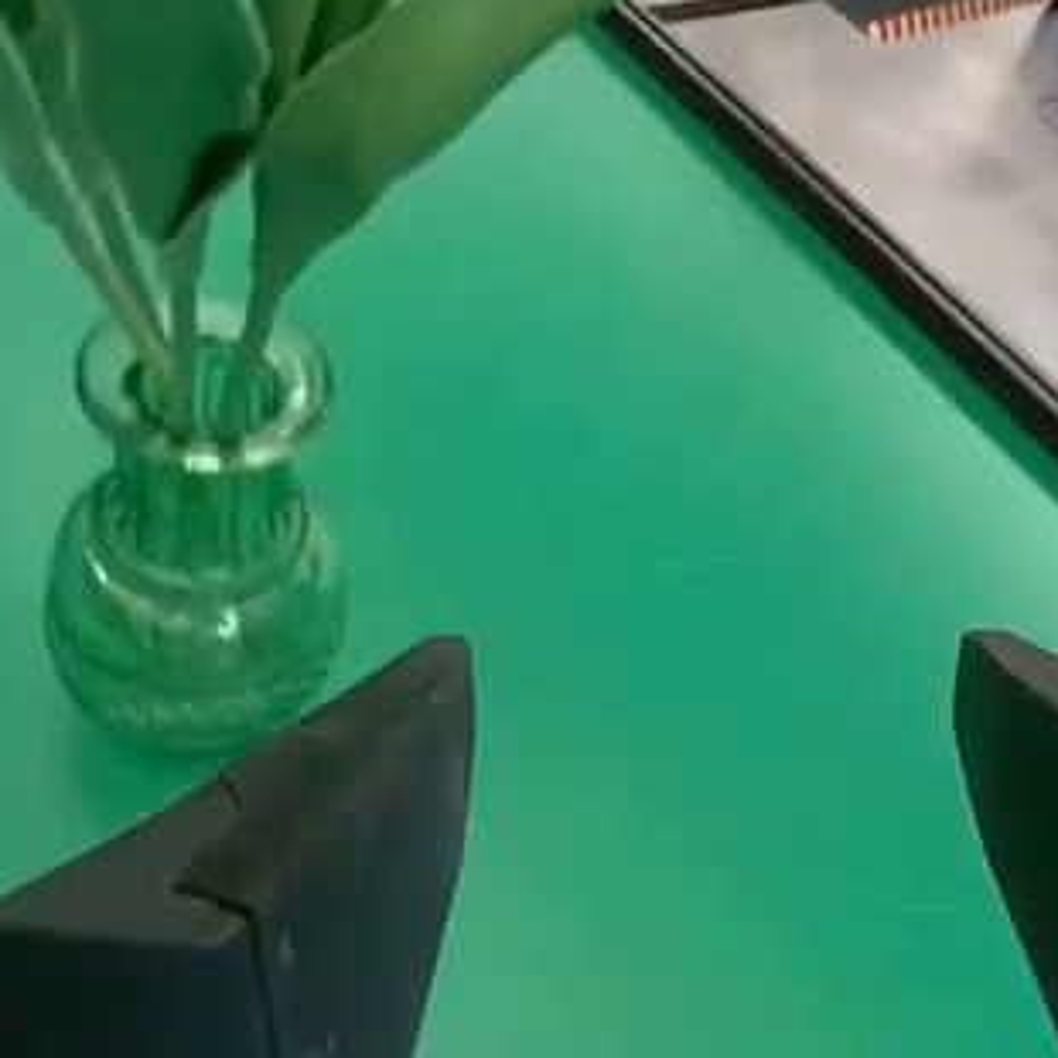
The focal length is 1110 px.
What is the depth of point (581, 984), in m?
0.305
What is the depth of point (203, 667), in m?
0.263
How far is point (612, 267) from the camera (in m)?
0.509
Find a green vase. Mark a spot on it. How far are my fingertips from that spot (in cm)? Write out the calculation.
Where the fingertips would meet: pixel (731, 676), depth ≈ 10.9 cm
Green vase: pixel (192, 595), depth ≈ 25.2 cm
Ahead = object depth − fingertip depth = 25.2 − 10.9 = 14.3 cm
Right of the fingertips ≈ -10.9 cm
Down from the fingertips ≈ 0.6 cm
Total distance = √(ahead² + right² + down²) = √(14.3² + (-10.9)² + 0.6²) = 18.0 cm
